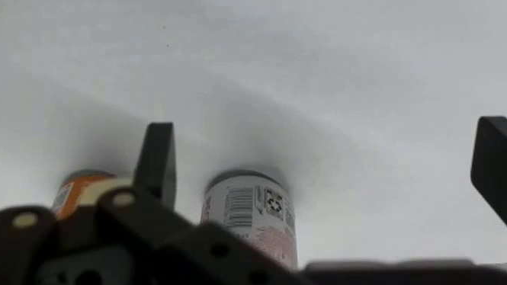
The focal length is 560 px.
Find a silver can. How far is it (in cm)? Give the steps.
Pixel: (247, 204)
Edges: (210, 185), (294, 231)
Apparent size = sqrt((294 - 210)**2 + (231 - 185)**2) = 96 px
Real size ~ 5.7 cm
Distance from the camera = focal length * real size / apparent size = 560 * 5.7 / 96 = 33.2 cm
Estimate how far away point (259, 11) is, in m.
0.28
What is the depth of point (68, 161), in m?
0.34
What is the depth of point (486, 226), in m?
0.35
